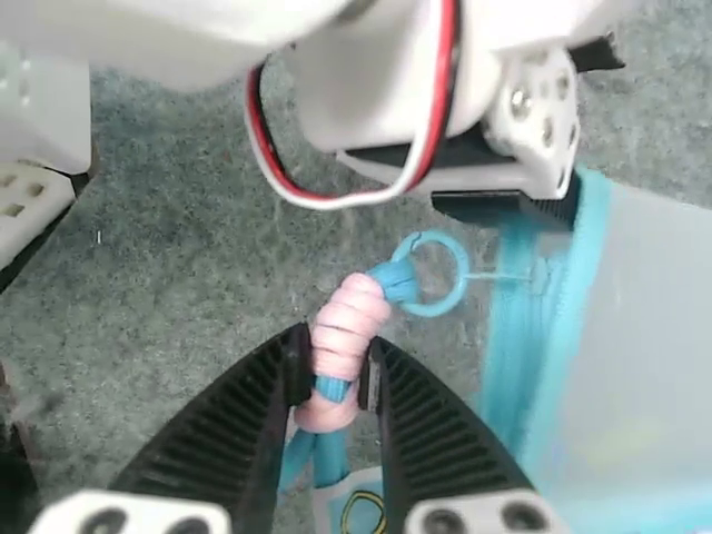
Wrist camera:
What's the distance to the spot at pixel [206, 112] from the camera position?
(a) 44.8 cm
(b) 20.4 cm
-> b
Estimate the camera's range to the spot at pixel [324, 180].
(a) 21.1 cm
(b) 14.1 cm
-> a
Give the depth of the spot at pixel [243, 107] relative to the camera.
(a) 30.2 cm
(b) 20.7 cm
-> b
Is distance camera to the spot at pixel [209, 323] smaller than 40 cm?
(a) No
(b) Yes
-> b
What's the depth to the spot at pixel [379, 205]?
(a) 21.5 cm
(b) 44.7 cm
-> a
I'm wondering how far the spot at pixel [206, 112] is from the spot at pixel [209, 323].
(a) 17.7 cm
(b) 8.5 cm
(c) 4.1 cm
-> b
